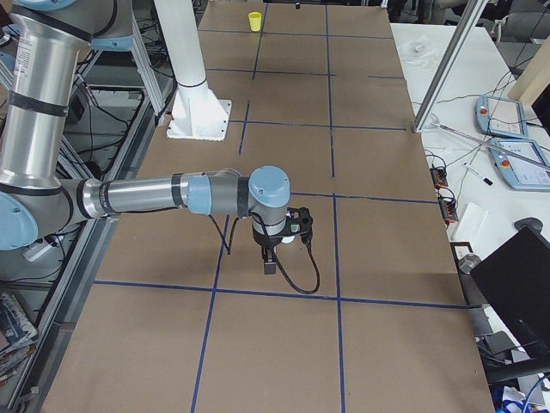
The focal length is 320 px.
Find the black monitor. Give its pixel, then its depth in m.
(516, 278), 0.822 m
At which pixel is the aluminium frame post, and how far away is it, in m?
(472, 15), 1.016 m
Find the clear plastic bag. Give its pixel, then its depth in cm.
(417, 52), 196.0 cm
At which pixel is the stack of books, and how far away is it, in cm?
(17, 333), 152.2 cm
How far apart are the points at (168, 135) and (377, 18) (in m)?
1.592
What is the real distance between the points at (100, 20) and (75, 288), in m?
1.770
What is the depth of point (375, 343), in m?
0.933
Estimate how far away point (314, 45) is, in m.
1.876
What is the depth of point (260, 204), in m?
0.588
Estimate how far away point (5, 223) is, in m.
0.558
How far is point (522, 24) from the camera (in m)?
2.610
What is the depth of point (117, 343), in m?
0.933
